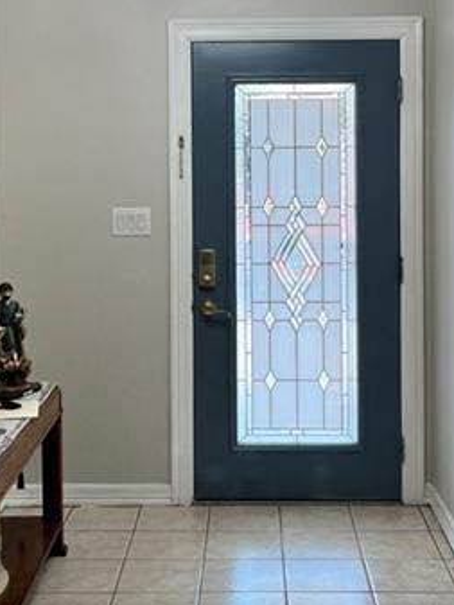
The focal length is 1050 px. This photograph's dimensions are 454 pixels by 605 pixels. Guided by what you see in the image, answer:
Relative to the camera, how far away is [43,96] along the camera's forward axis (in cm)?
439

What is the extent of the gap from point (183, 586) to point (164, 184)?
1621mm

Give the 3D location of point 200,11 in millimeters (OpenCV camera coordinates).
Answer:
(-113, -1223, 4310)

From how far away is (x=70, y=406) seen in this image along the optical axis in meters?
4.58

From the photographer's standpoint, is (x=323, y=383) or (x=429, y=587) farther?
(x=323, y=383)

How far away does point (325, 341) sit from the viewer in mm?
4479

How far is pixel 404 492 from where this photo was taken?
457 cm

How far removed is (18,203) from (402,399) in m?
1.83

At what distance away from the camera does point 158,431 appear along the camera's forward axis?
4587mm

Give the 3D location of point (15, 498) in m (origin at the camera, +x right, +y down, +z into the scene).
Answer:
(-0.91, 0.84, 4.65)

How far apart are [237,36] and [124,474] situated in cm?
193

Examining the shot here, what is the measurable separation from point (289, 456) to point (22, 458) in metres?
1.56

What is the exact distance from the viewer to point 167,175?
14.5ft

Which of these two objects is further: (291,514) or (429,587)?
(291,514)

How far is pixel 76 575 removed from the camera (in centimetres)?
388

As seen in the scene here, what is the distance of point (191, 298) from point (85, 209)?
0.59 metres

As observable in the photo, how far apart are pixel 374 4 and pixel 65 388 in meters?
2.10

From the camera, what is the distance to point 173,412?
4.55 metres

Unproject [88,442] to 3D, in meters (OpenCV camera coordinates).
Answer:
(-0.59, 0.59, 4.60)

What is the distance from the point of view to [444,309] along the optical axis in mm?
4202
